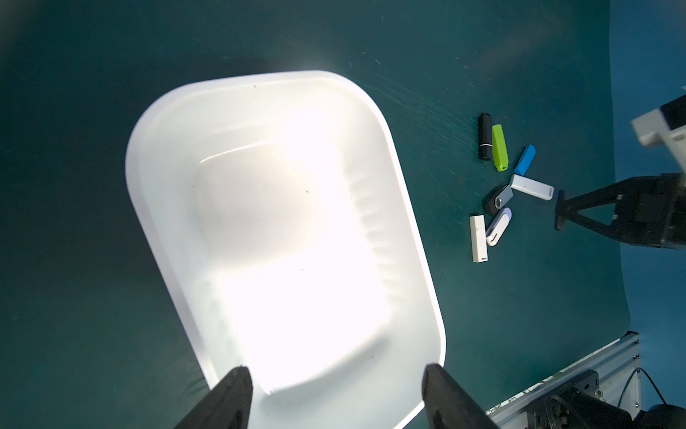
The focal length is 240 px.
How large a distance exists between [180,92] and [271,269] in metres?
0.128

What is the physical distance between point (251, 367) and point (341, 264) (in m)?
0.108

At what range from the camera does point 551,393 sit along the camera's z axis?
370 millimetres

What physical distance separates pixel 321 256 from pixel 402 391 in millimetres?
122

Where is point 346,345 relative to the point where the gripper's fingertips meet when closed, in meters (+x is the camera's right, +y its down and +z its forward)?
(0.006, 0.058, 0.134)

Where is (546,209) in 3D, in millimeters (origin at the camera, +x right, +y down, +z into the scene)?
(327, -22, 380)

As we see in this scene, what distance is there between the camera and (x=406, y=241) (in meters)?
0.191

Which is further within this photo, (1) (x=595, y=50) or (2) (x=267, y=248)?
(1) (x=595, y=50)

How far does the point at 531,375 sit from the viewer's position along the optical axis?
35.8 cm

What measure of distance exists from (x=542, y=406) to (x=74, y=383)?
53.6cm

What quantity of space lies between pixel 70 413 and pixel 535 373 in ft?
1.710

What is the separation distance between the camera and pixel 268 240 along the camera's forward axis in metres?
0.199

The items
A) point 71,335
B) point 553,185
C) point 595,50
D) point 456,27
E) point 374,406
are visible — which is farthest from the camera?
point 595,50

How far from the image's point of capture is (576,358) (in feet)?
1.352

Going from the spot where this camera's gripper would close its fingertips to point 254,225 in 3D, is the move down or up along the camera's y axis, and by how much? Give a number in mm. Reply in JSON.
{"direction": "up", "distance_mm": 49}

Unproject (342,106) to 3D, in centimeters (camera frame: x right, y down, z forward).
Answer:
(0.2, -8.1, 17.7)

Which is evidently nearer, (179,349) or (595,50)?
(179,349)

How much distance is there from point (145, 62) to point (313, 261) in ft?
0.607

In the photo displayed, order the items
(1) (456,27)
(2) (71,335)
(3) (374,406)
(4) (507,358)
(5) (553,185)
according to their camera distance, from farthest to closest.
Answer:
1. (5) (553,185)
2. (4) (507,358)
3. (1) (456,27)
4. (3) (374,406)
5. (2) (71,335)

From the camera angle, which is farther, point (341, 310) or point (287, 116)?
point (341, 310)

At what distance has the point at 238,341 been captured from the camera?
189 millimetres

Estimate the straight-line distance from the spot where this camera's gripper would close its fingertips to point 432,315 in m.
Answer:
0.122

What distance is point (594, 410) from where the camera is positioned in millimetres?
350

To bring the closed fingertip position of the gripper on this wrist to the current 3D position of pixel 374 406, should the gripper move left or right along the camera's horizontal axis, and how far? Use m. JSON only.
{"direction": "right", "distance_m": 0.028}

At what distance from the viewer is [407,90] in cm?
26.7

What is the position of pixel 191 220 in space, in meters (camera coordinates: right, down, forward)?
(-0.108, -0.003, 0.174)

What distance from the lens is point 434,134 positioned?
282 millimetres
